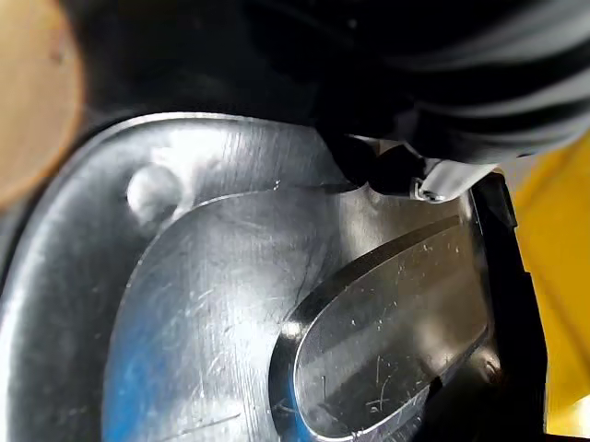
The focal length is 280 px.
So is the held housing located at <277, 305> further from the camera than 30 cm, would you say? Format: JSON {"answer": false}
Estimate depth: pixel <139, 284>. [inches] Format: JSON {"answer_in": 3.8}
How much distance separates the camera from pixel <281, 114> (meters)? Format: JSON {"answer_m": 0.110}
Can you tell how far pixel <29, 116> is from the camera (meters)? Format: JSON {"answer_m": 0.075}
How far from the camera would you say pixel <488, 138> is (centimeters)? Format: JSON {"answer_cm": 8.1}
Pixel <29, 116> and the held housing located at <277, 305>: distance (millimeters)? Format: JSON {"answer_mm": 97}
